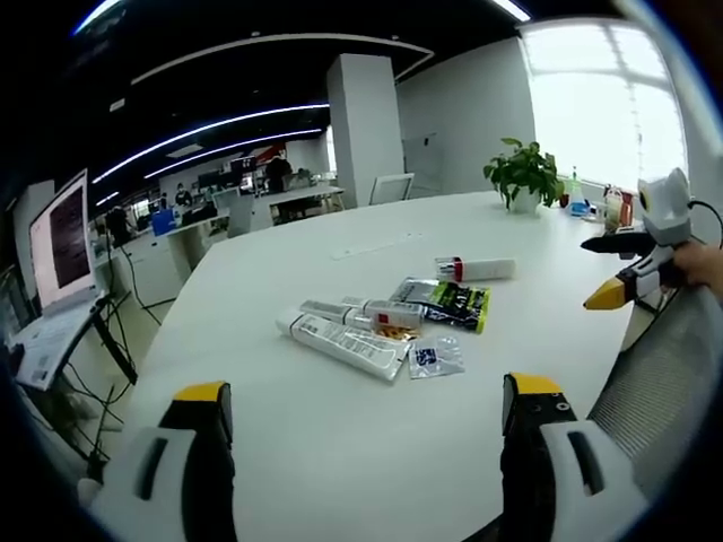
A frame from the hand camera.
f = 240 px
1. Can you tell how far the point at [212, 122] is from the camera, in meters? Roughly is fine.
roughly 3.2 meters
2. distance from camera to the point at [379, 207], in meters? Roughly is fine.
roughly 1.2 meters
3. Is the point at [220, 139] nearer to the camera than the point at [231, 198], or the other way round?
the point at [231, 198]
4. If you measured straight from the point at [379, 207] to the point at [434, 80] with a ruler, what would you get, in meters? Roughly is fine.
roughly 2.9 meters
